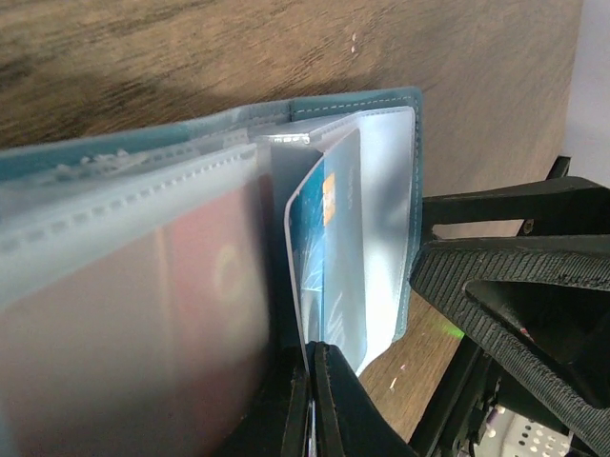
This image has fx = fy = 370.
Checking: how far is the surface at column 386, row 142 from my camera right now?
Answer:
Around 11.3 centimeters.
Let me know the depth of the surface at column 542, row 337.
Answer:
14.3 centimeters or so.
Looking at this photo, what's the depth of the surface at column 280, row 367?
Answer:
That's 7.7 centimeters.
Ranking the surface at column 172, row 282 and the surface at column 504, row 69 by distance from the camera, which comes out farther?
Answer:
The more distant is the surface at column 504, row 69.
